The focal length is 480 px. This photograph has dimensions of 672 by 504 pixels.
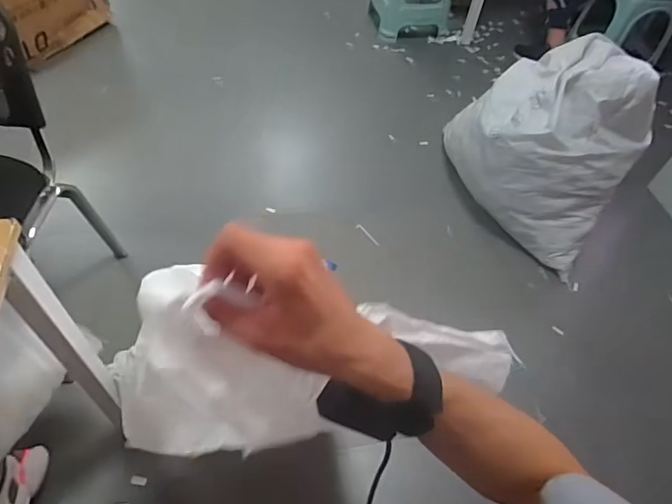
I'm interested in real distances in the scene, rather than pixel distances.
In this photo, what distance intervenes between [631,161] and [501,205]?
43.2cm

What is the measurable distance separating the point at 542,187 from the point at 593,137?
0.668 feet

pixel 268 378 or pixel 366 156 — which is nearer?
pixel 268 378

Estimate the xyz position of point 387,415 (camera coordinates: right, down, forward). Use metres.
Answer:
(0.039, 0.123, 0.357)

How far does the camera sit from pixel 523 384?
4.905 feet

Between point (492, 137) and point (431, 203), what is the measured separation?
1.108 feet

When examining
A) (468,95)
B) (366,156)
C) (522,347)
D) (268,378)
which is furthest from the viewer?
(468,95)

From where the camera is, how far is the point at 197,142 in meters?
2.02

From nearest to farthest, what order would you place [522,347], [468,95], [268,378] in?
1. [268,378]
2. [522,347]
3. [468,95]

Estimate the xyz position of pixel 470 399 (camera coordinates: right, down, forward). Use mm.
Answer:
(102, 112, 361)

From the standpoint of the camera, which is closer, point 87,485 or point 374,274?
point 87,485

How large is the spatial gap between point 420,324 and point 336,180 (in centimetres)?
144.3

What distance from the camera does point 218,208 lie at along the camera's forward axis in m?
1.97

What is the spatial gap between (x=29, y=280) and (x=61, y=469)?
639 mm

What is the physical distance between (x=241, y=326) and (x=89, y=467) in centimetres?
105.0

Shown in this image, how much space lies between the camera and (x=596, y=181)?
4.948 feet

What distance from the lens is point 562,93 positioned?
1.47m

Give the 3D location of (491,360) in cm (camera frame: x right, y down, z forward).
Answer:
(19.4, 13.6, 59.6)

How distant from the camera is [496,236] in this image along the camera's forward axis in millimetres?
1673

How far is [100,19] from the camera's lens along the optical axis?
7.660ft

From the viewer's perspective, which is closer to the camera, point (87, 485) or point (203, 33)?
point (87, 485)

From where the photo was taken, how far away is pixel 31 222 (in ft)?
3.37

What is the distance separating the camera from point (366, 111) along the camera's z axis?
215.0 cm
